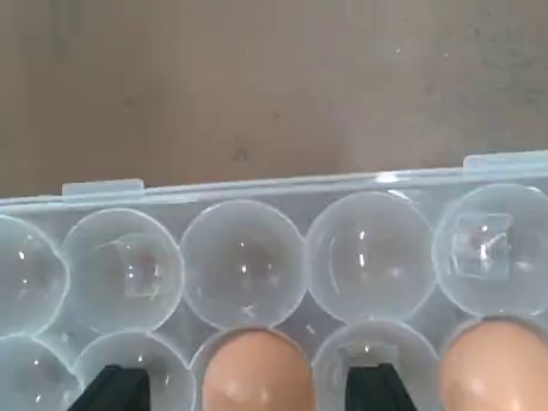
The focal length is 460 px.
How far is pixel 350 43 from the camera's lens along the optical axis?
0.637ft

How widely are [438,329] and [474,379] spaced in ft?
0.077

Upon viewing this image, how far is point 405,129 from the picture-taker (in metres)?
0.193

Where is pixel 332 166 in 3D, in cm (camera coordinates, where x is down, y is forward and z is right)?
(-1.6, 19.6, 2.5)

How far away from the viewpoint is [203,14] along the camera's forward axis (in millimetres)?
199

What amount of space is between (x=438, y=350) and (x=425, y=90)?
0.343ft

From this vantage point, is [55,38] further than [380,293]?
Yes

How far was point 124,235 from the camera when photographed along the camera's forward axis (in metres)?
0.186

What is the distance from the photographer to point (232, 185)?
169mm

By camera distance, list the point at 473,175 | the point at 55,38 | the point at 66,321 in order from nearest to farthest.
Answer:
the point at 473,175 → the point at 66,321 → the point at 55,38

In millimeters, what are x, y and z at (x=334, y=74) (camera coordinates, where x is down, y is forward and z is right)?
(-54, 195, 25)

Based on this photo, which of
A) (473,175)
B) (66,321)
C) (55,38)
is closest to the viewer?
(473,175)

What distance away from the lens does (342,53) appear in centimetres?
19.5

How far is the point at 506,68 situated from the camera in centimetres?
18.9

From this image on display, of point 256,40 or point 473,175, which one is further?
point 256,40

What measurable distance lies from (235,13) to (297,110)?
4.8 centimetres

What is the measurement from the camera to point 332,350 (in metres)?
0.174

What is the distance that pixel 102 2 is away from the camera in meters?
0.202

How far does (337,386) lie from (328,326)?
26mm

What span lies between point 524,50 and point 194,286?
6.43 inches

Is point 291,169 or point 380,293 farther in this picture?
point 291,169

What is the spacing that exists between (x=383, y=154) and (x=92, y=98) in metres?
0.128

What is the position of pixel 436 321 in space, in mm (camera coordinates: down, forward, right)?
(44, 171, 61)
